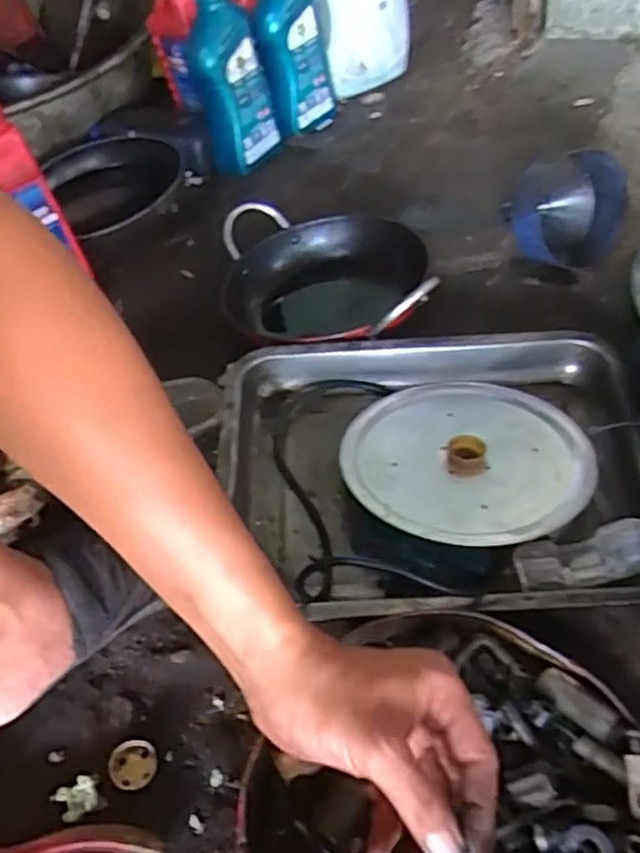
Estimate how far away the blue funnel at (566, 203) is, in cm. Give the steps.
Edges: (504, 210), (627, 210)
Physical size ≈ 13.3 cm
Apparent size = 627 - 504 = 123 px
Focal length ≈ 690 px
Depth = focal length · physical size / apparent size = 690 · 13.3 / 123 = 74.6 cm
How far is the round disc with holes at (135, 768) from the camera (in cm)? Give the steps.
Edges: (132, 739), (132, 792)
Physical size ≈ 3.8 cm
Apparent size = 792 - 739 = 53 px
Depth = focal length · physical size / apparent size = 690 · 3.8 / 53 = 49.5 cm
